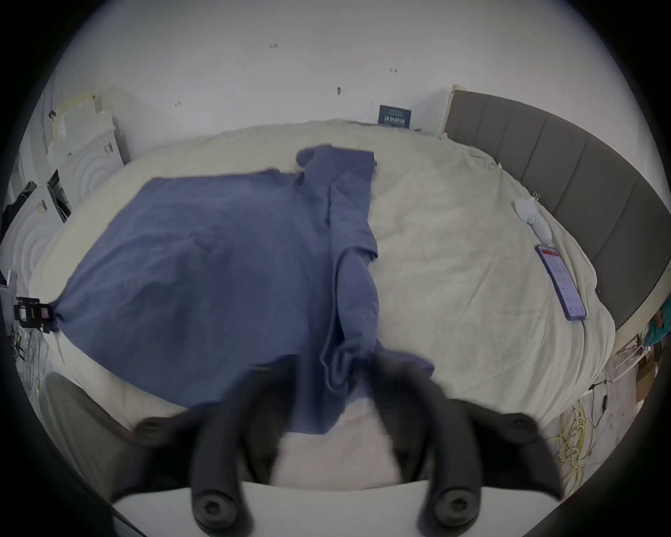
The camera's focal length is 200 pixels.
Which is at less depth: the surface at 219,201 or the surface at 275,241? the surface at 275,241
Tell me the distance between the camera and the surface at 225,269. I need it in mm. 207 millimeters
Tell me how far into the scene the surface at 459,190 sits, measured from the camera. I need it in mm. 357 millimeters
Camera-wise, the surface at 365,439 or the surface at 237,325, which is closer? the surface at 365,439
